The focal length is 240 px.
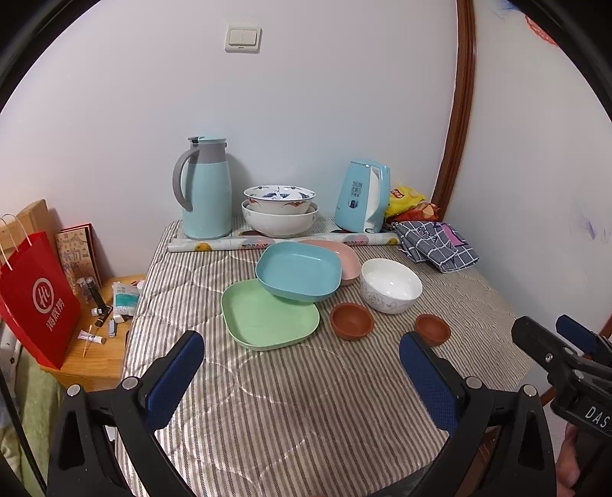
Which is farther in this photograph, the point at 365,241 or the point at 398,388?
the point at 365,241

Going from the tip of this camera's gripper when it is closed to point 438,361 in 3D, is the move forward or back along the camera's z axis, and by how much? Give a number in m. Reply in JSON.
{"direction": "back", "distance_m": 0.053}

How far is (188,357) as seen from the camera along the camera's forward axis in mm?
88

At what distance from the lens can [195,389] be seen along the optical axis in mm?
247

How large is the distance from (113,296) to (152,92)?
1.812 ft

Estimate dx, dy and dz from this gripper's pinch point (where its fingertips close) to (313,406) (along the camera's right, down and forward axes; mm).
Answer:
(14, 140, 124)

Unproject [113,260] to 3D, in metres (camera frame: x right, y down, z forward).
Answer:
(-0.614, -0.019, 0.583)

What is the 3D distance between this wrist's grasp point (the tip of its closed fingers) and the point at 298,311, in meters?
0.251

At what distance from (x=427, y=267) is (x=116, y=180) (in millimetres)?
887

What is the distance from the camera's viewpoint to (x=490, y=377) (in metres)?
0.288

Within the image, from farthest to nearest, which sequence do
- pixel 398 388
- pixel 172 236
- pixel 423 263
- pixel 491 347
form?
pixel 423 263
pixel 172 236
pixel 491 347
pixel 398 388

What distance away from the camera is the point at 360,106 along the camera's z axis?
0.568 meters

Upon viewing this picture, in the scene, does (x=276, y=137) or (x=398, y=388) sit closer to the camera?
(x=398, y=388)

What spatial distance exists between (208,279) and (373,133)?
2.070 feet

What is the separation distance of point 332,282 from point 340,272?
2.4cm

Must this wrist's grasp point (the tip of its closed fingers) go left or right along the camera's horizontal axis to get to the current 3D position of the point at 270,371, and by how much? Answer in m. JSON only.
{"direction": "left", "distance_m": 0.042}

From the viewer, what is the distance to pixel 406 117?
61.7 centimetres

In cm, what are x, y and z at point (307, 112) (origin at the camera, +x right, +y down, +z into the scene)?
(1.5, -41.8, 54.5)

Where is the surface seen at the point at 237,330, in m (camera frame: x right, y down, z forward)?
(-0.097, 0.097, 0.333)

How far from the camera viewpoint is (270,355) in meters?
0.310

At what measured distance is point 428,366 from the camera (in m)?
0.078

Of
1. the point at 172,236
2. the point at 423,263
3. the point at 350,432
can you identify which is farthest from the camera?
the point at 423,263

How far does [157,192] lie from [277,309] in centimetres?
47.9

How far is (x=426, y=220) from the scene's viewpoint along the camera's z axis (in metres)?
0.647

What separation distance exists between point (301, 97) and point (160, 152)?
401mm

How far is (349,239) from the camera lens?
0.579 meters
